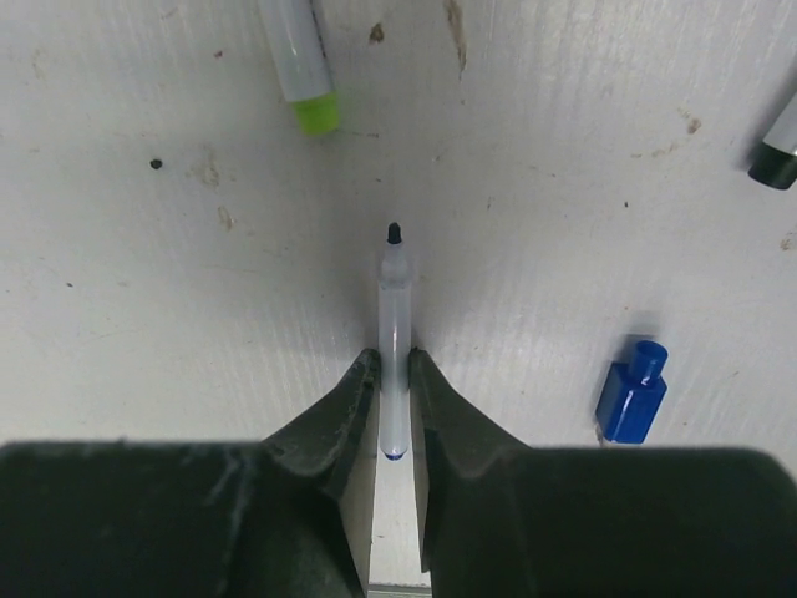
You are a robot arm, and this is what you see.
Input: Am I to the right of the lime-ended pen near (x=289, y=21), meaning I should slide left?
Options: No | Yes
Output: Yes
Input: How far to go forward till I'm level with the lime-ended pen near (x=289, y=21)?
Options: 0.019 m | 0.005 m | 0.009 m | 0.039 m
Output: 0.019 m
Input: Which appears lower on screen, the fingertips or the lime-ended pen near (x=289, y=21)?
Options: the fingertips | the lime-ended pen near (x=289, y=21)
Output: the fingertips
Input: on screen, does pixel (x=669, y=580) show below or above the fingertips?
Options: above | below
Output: below
